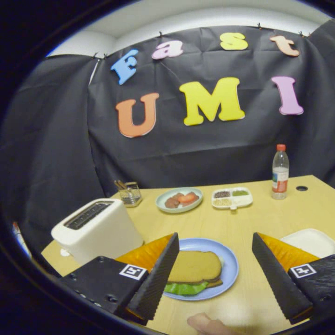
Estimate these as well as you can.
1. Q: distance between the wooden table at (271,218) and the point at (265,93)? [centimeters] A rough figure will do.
79 cm
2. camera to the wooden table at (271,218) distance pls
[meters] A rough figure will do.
0.36 m
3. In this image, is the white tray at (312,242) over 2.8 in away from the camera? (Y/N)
Y
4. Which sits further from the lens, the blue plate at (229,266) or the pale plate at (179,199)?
the pale plate
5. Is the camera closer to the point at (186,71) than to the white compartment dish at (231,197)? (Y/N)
N
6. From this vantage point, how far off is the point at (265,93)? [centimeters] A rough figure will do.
63 cm
